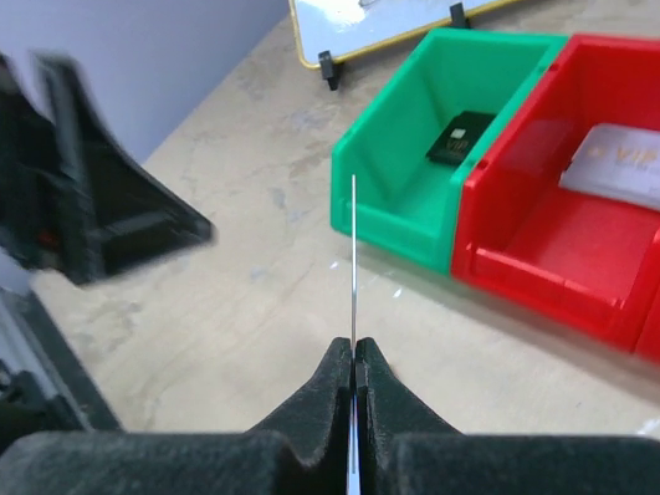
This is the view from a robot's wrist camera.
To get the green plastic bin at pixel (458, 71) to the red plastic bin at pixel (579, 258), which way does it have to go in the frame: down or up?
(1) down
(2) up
1

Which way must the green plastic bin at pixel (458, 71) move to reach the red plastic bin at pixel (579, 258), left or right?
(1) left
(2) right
2

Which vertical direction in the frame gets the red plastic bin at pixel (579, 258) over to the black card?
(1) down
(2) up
2

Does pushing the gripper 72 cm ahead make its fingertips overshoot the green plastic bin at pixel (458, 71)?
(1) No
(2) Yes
2

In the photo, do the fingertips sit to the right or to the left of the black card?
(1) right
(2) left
2

